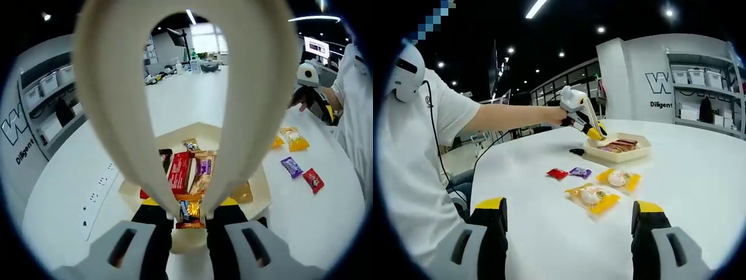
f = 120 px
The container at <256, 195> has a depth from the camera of 124 millimetres.
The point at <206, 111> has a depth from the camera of 351 millimetres.
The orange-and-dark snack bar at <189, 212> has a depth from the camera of 99 millimetres.
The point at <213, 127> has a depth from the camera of 223 millimetres.
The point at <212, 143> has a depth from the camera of 228 millimetres.
